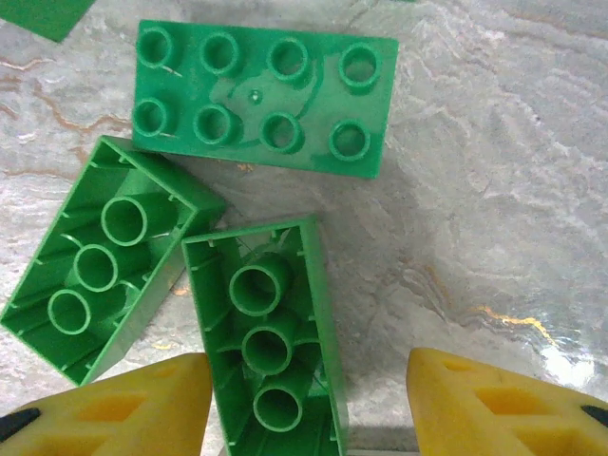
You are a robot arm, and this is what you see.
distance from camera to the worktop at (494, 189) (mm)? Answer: 101 millimeters
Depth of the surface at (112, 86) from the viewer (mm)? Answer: 114 millimeters
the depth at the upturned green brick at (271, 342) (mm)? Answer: 104 millimeters
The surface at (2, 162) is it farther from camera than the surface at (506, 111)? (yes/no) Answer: yes
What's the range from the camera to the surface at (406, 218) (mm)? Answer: 105 millimeters
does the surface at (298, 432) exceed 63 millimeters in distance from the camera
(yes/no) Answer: yes
